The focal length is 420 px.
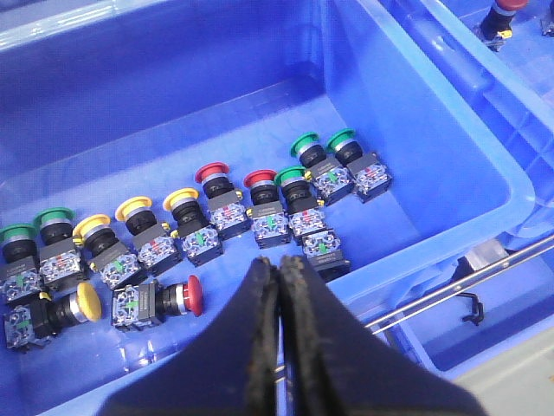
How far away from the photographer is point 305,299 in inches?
3.56

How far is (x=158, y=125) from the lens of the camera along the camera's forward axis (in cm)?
51.6

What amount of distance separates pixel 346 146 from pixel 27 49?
314 millimetres

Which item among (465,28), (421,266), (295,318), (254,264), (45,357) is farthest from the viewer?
(45,357)

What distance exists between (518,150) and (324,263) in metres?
0.19

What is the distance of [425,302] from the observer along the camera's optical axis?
0.40 meters

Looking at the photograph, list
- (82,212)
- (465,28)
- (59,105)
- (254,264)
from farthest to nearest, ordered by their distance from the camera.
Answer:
(82,212) > (59,105) > (465,28) > (254,264)

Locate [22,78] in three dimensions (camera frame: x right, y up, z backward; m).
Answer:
(-0.235, 0.101, -0.393)

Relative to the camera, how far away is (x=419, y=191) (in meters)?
0.40

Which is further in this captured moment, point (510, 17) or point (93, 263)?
point (510, 17)

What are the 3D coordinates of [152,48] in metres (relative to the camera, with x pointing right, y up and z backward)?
(-0.124, 0.140, -0.425)

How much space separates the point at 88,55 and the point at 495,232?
37.5 centimetres

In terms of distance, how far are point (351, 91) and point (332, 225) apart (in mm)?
146

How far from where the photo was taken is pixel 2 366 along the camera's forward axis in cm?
35.9

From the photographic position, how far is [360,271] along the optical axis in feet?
0.85

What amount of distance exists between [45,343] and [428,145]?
0.38 metres

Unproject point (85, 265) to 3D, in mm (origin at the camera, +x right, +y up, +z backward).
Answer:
(-189, -75, -419)

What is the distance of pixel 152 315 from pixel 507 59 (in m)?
0.53

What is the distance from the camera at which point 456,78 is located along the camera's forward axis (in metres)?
0.36

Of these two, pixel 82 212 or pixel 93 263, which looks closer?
pixel 93 263

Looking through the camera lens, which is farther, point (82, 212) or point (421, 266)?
point (82, 212)

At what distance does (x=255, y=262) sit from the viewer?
116 millimetres

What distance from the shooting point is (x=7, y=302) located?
0.39 metres
